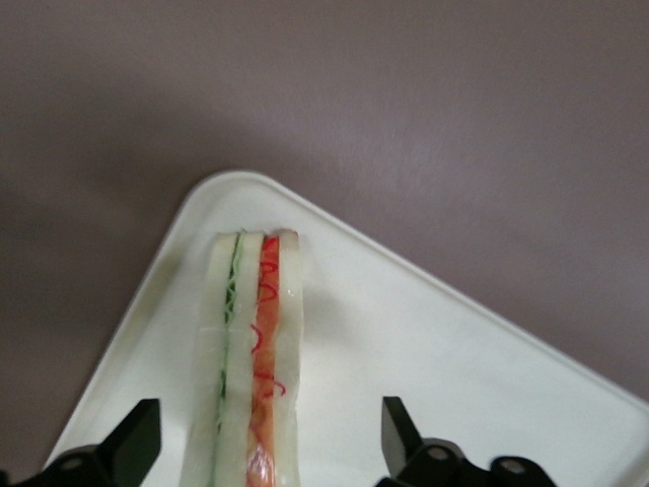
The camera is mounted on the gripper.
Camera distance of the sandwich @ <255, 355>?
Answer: 7.3 in
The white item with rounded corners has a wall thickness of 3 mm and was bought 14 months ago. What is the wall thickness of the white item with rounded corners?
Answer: Its wall thickness is 3 mm.
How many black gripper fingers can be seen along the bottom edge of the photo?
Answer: Two fingers
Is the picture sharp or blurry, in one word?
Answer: Blurry
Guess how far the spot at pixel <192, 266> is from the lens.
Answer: 8.9 in
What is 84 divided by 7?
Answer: It is 12
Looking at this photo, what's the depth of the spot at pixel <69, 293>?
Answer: 8.9 in
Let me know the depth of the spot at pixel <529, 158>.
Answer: 9.1 in
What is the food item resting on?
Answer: The food item is resting on a white tray.
